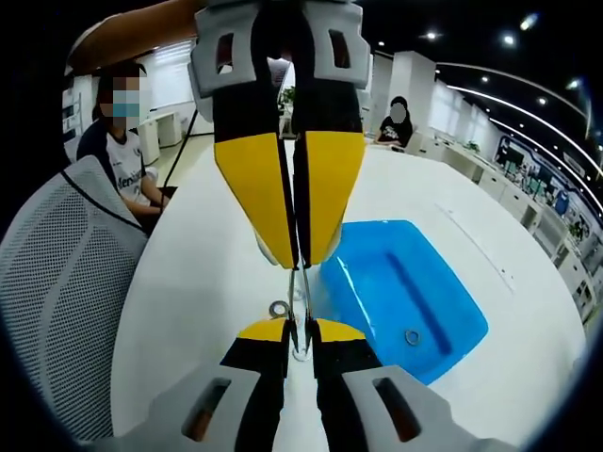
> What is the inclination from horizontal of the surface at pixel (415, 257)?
84 deg
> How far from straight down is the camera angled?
53 deg
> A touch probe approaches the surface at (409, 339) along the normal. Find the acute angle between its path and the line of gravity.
0 deg
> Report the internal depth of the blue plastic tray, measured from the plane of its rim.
48 mm
